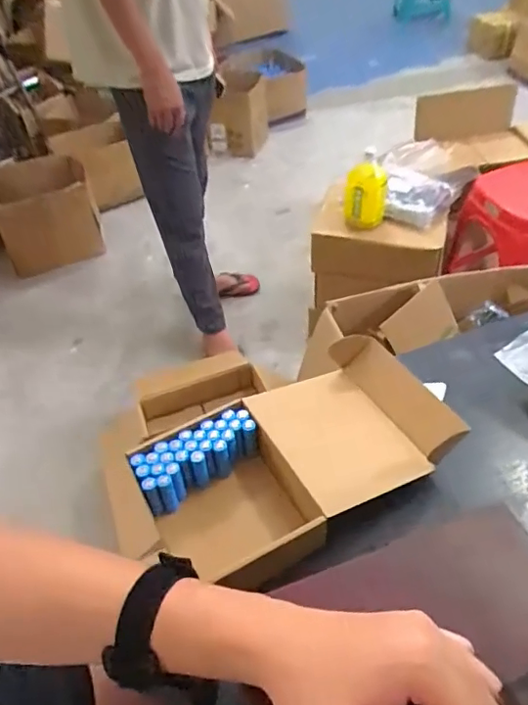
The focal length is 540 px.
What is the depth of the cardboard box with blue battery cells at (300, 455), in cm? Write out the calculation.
Edge pixels: (118, 547), (399, 361)
Physical size: about 35.2 cm
Apparent size = sqrt((399 - 118)^2 + (547 - 361)^2) = 337 px
Depth = focal length * physical size / apparent size = 540 * 35.2 / 337 = 56.4 cm
